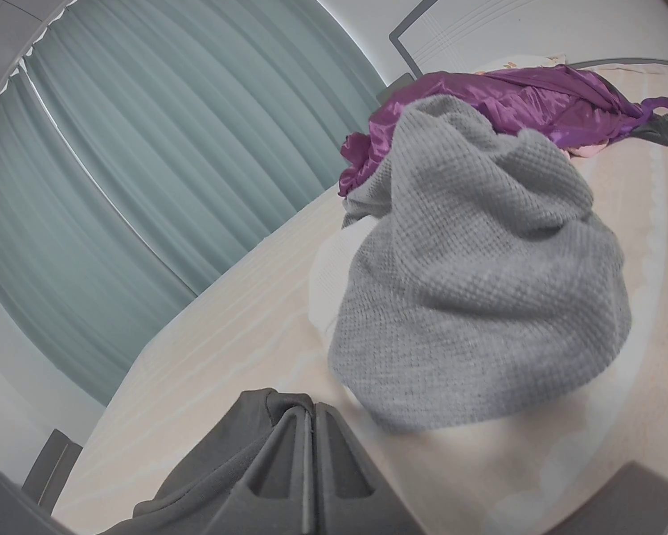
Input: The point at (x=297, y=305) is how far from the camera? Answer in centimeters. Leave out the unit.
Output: 26.5
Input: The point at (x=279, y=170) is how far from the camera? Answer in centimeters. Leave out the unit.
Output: 122.5
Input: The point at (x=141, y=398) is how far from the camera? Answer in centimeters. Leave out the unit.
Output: 35.6
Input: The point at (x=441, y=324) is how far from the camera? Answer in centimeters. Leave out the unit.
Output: 9.5
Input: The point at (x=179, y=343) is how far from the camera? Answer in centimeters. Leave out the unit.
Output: 50.6
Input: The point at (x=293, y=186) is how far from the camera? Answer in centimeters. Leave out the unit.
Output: 126.8
